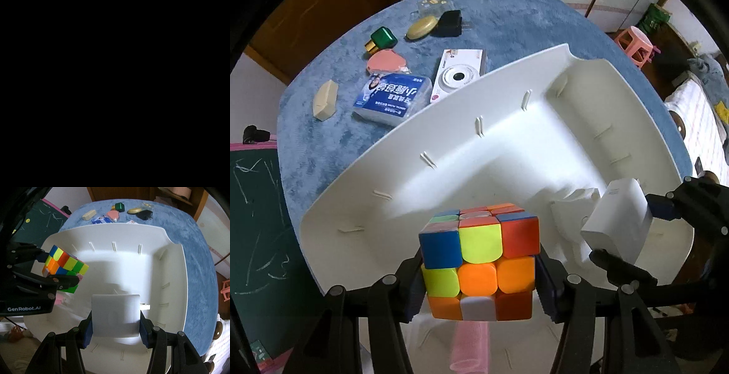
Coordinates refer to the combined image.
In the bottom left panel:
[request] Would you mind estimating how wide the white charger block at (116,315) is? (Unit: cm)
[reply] 5.3 centimetres.
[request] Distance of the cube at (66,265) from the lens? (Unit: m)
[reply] 0.099 metres.
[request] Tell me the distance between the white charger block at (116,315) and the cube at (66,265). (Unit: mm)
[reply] 87 millimetres.
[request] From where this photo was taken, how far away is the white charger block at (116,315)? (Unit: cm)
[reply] 9.2 centimetres.
